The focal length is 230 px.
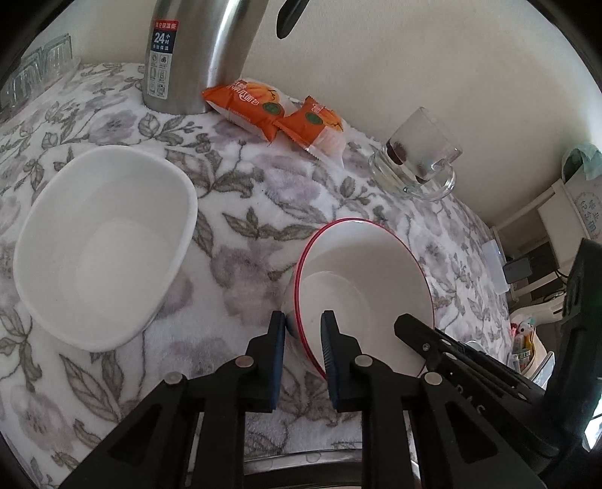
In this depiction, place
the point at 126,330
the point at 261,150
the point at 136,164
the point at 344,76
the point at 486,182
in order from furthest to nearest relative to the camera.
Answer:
the point at 486,182
the point at 344,76
the point at 261,150
the point at 136,164
the point at 126,330

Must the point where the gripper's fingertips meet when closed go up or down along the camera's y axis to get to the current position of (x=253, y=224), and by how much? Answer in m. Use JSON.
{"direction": "up", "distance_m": 0.063}

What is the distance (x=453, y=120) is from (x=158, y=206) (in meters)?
0.466

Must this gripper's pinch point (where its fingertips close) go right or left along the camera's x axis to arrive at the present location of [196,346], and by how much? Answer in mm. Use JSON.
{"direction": "left", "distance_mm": 67}

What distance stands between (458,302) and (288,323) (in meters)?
0.271

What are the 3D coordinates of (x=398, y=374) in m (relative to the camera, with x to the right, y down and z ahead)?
(0.036, 0.042, 0.071)

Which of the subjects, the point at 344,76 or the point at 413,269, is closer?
the point at 413,269

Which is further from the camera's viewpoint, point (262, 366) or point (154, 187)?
point (154, 187)

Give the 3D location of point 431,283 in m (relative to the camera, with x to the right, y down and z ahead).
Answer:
(0.158, 0.030, 0.245)

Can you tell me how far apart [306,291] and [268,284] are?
0.029 m

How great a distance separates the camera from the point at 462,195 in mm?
437

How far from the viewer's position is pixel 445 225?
32.8 centimetres

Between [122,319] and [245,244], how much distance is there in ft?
0.356

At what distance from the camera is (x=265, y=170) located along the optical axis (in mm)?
204

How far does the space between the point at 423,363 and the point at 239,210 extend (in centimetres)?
18.2

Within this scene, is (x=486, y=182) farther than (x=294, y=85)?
Yes

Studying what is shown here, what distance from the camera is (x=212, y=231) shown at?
0.167 m

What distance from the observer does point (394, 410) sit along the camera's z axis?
0.169 feet

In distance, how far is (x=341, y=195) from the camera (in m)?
0.235

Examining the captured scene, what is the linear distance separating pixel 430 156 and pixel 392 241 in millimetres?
155

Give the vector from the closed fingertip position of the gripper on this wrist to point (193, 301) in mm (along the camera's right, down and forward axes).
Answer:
(-72, -6, 12)

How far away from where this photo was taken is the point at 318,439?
0.135m

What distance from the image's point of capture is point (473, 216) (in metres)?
0.422

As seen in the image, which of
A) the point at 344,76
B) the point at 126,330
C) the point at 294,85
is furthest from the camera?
the point at 294,85

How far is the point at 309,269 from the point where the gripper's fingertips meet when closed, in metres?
0.051

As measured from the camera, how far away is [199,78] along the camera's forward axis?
17.0 centimetres

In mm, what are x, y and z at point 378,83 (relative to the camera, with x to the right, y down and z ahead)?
(127, -283, 278)
